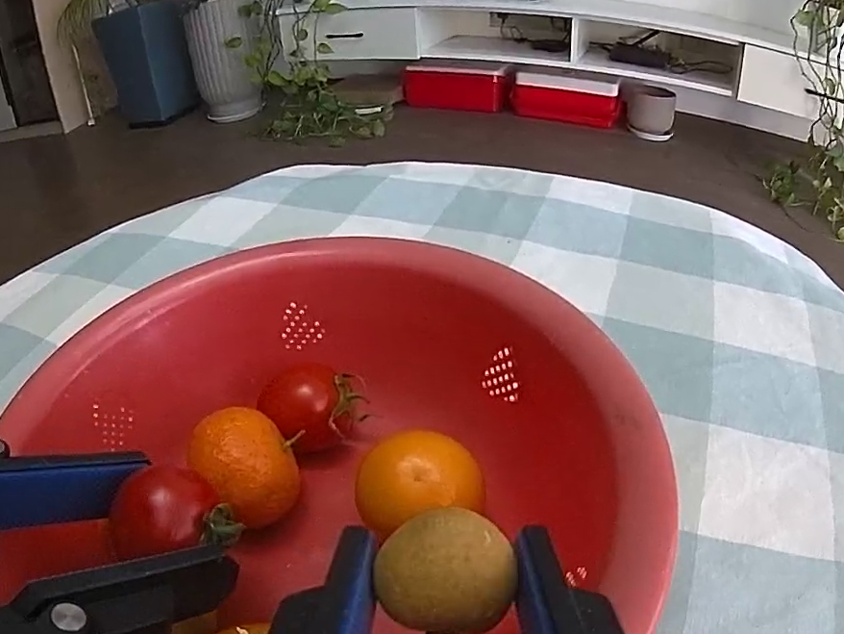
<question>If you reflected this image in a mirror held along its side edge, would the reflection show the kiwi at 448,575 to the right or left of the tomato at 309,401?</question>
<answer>left</answer>
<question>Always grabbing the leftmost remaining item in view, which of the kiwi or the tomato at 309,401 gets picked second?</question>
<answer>the kiwi</answer>
